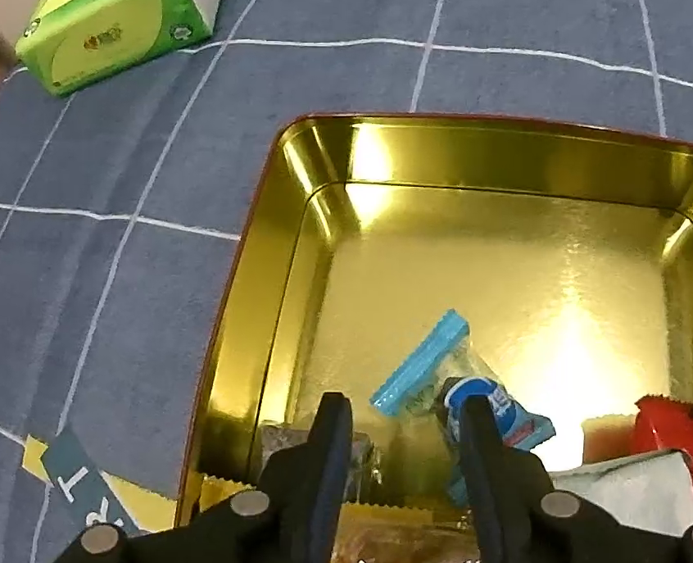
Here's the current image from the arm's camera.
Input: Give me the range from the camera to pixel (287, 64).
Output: 0.262 metres.
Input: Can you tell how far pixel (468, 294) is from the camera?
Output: 0.190 metres.
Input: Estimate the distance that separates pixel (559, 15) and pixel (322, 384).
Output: 0.236 metres.
